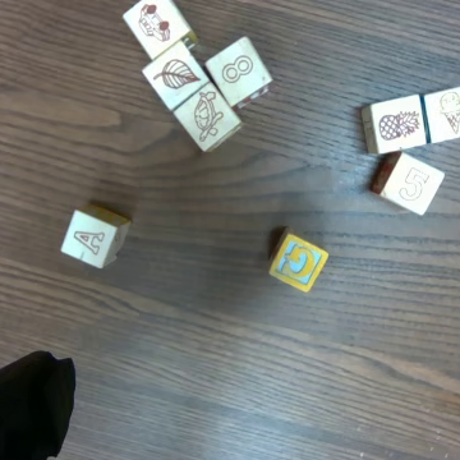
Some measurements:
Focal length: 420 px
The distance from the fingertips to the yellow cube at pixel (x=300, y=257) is 17.3 centimetres.
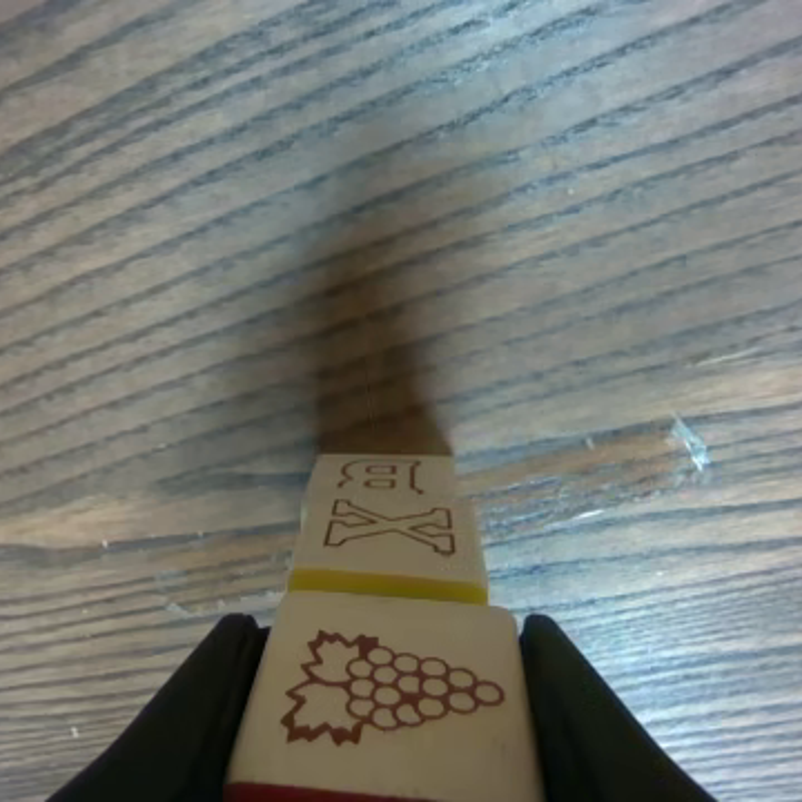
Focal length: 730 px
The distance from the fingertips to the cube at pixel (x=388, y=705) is 1.8 centimetres.
